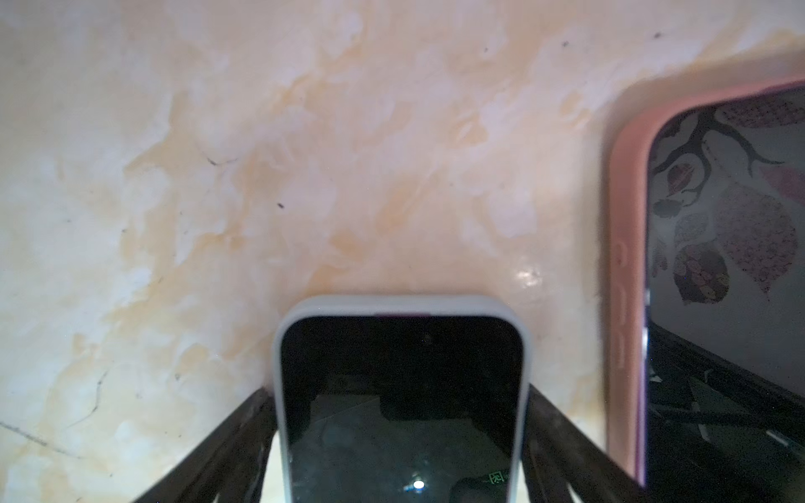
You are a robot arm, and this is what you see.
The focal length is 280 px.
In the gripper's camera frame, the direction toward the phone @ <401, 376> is up.
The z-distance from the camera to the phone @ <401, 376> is 8.0 centimetres.
